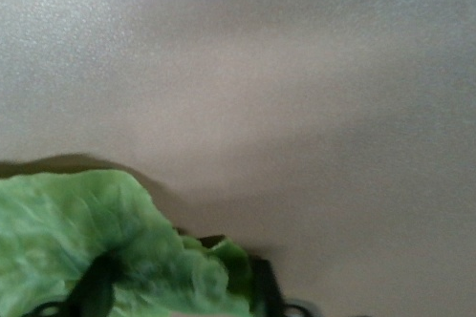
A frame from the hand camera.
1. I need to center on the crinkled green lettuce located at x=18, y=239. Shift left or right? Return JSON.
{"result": "left"}
